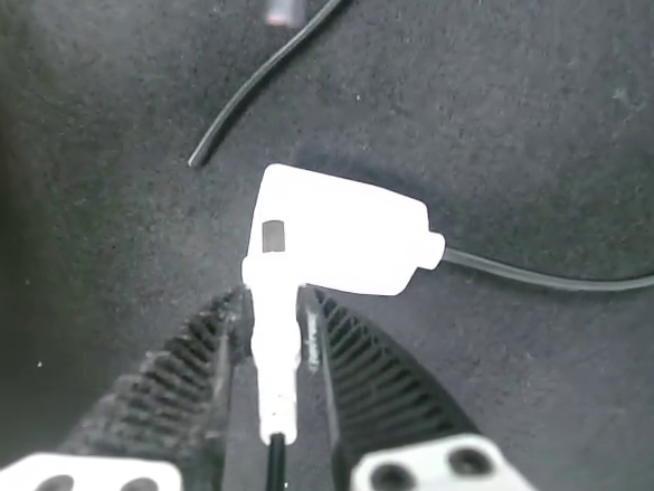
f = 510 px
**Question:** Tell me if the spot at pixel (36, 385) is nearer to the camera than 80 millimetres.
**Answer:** No.

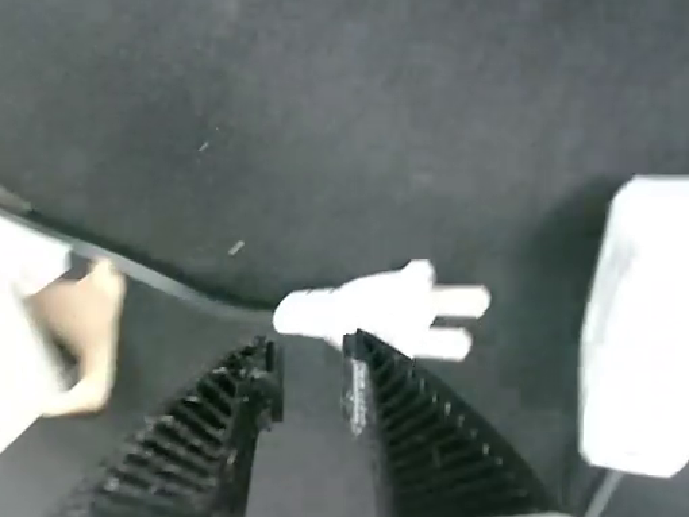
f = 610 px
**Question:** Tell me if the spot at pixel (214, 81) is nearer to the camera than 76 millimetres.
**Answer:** No.

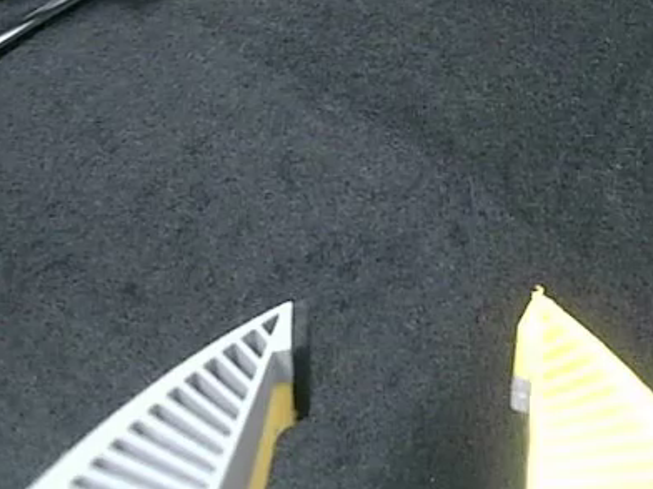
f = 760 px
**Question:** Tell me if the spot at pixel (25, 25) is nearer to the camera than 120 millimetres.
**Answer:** No.

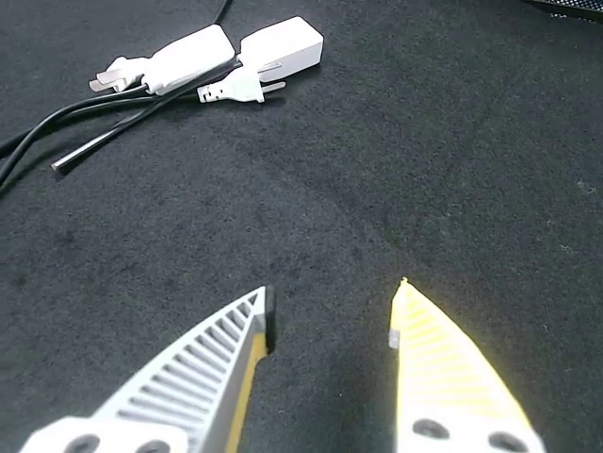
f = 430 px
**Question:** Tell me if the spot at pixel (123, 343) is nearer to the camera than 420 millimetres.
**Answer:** Yes.

